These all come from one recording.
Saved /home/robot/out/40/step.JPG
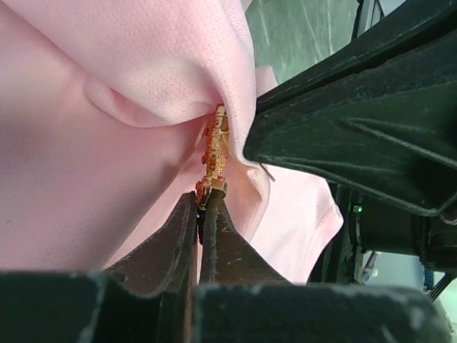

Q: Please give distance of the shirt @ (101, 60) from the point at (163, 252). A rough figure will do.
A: Roughly 3 inches.
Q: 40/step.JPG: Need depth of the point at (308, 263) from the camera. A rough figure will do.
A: Roughly 13 inches.
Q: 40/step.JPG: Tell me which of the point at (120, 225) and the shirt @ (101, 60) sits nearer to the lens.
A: The shirt @ (101, 60).
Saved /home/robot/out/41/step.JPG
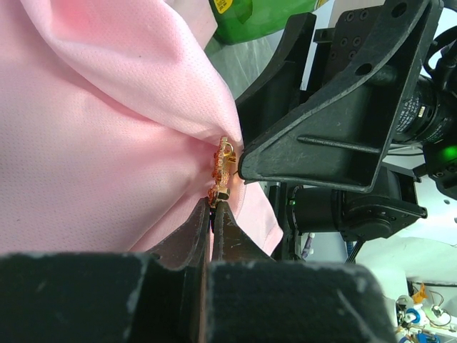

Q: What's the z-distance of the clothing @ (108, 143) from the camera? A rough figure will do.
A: Roughly 6 inches.
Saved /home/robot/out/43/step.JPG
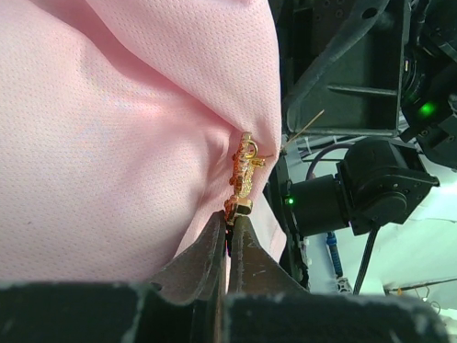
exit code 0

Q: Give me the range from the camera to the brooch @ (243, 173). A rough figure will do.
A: Roughly 6 inches.
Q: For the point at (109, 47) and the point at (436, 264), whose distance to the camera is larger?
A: The point at (436, 264).
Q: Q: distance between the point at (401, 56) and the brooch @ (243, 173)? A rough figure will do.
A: Roughly 5 inches.
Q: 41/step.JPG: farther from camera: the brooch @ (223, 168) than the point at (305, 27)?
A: No.
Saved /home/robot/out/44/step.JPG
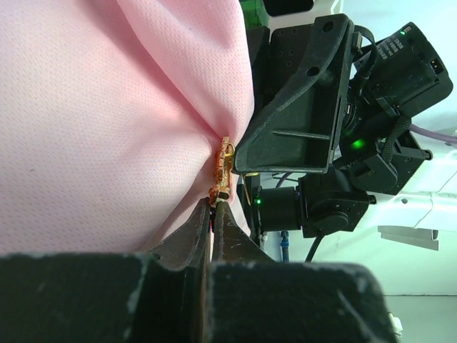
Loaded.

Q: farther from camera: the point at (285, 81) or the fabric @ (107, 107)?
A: The point at (285, 81).
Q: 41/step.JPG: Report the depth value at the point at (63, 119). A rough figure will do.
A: Roughly 6 inches.
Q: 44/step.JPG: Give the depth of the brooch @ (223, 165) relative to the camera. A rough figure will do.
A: Roughly 6 inches.
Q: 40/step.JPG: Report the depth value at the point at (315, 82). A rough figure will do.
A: Roughly 5 inches.
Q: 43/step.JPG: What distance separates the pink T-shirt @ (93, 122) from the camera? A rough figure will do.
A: Roughly 5 inches.
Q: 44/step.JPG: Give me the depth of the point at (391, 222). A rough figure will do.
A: Roughly 14 inches.
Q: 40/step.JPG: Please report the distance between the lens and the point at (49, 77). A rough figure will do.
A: Roughly 6 inches.
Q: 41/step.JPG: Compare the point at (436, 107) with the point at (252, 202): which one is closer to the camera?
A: The point at (436, 107).
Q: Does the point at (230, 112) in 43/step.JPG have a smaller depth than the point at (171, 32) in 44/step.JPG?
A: No.
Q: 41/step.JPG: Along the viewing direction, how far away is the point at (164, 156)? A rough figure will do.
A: Roughly 8 inches.
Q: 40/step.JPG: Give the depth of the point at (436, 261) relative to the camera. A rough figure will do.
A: Roughly 14 inches.
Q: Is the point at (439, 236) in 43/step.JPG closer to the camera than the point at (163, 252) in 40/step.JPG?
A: No.
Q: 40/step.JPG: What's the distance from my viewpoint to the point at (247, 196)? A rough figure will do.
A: Roughly 6 inches.
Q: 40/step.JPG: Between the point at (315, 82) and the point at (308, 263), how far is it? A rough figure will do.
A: Roughly 9 inches.
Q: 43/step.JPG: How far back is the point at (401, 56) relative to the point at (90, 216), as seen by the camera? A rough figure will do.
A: Roughly 3 inches.
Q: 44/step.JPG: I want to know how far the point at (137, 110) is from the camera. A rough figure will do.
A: Roughly 6 inches.
